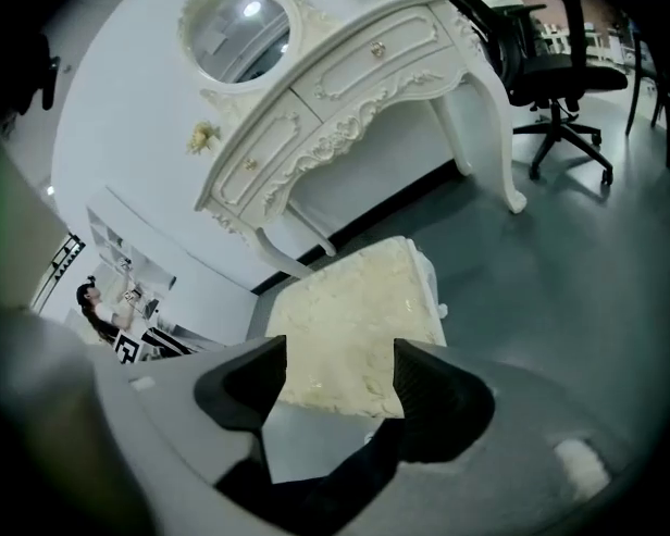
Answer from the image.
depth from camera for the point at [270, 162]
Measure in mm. ~380 mm
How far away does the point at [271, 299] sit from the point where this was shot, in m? ~1.444 m
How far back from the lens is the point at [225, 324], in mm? ~1281 mm
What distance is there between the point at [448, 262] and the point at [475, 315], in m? ~0.240 m
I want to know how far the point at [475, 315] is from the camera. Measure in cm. ~44.9 cm
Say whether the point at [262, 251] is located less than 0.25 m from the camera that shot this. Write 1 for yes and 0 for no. 0
